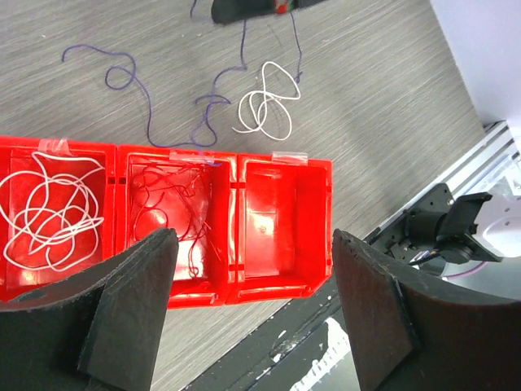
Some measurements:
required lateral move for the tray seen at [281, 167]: right
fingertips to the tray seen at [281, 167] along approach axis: 0.197 metres
